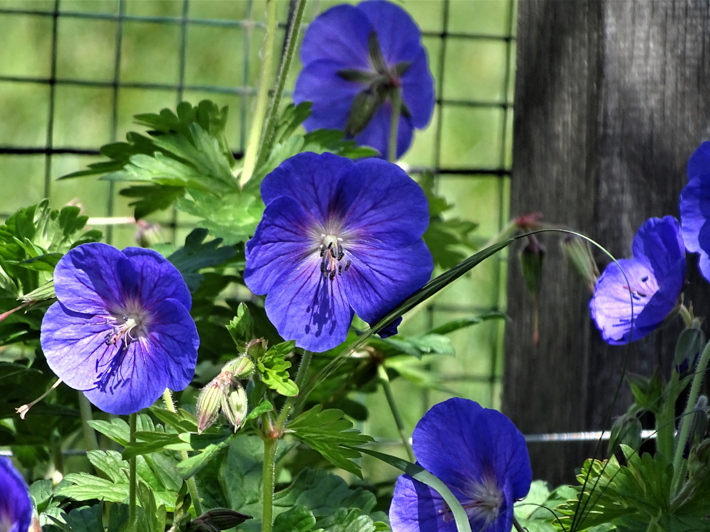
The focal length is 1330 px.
| true width of the blue geranium flower at (336, 246) | 2.0 inches |
| the blue geranium flower at (336, 246) depth value | 13.1 inches |
| the seed pod at (225, 517) est. width | 0.2 inches |
| 3D dist the blue geranium flower at (336, 246) to the seed pod at (225, 517) | 2.8 inches |
| distance camera to the seed pod at (225, 517) | 12.5 inches |
